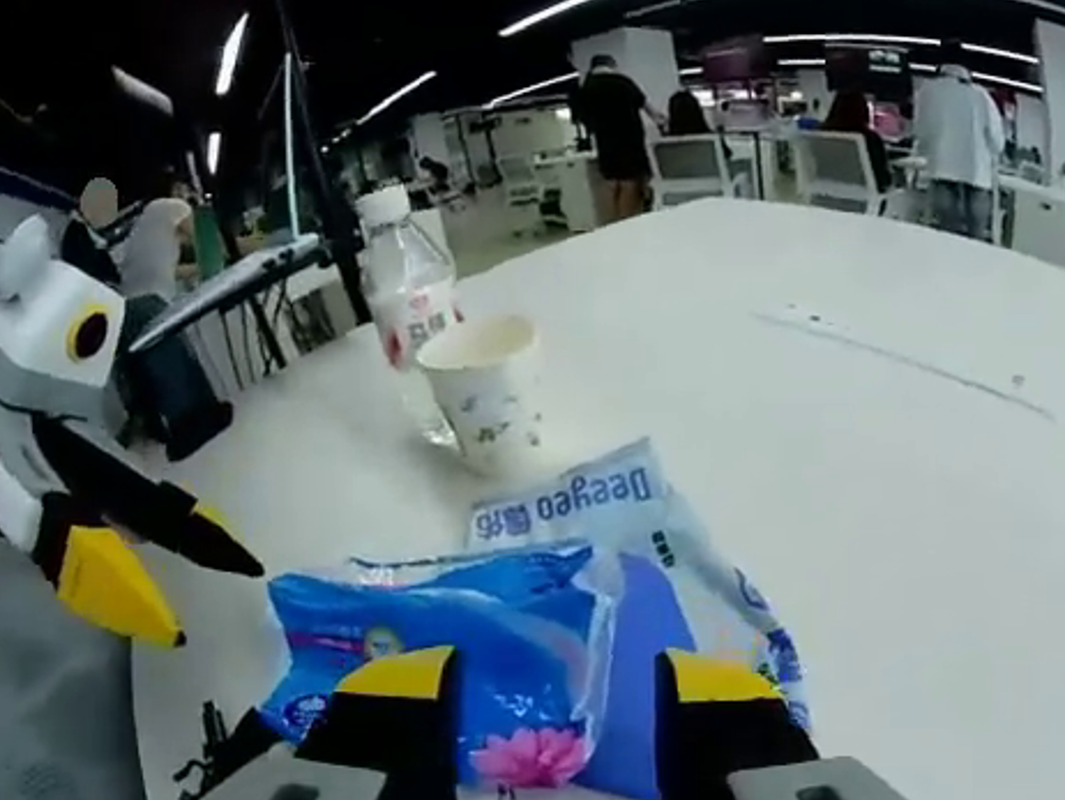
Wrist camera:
A graduated filter darkens the photo progressively toward its bottom edge. Which of the paper cup or the blue packet @ <526, 612> gets darkened more?
the blue packet
If a banner gradually covered the image from the bottom up, which of the paper cup or the blue packet @ <526, 612> would be hidden first?
the blue packet
Compared with the blue packet @ <526, 612>, does the paper cup need the focus ring turned more toward minimum focus?
no
If a sensor reports each object's distance from the lens in meters, which reading would be lower, the paper cup or the blue packet @ <526, 612>?
the blue packet
